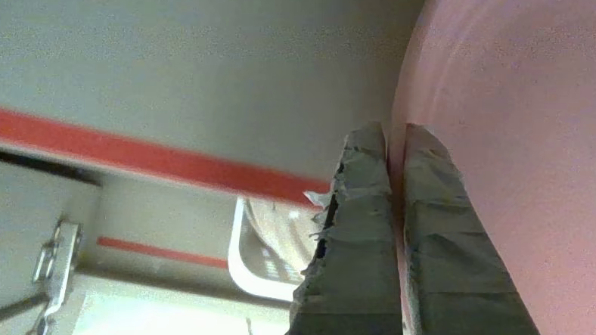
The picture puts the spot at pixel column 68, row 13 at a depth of 5.6 inches.
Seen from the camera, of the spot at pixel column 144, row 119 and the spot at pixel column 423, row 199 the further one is the spot at pixel column 144, row 119.
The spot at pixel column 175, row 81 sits 5.7 inches from the camera.
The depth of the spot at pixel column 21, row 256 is 14.8 inches.
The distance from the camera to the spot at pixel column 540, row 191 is 6.3 inches.
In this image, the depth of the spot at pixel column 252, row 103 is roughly 5.8 inches.
